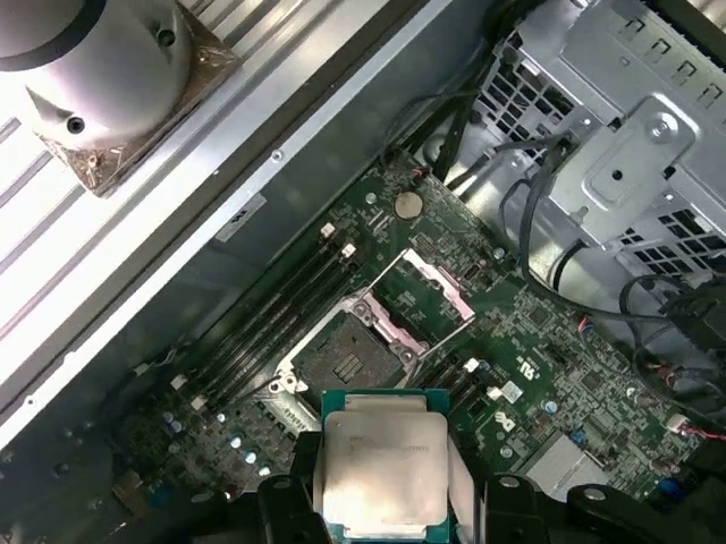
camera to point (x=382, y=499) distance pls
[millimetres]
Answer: 152 millimetres
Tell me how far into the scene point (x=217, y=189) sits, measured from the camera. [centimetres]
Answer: 17.9 centimetres
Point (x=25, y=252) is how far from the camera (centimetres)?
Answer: 35.8 centimetres
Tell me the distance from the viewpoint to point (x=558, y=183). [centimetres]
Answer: 24.6 centimetres
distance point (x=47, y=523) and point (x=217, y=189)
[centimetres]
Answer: 18.7 centimetres
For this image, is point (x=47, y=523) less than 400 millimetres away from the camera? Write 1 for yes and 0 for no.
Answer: 1
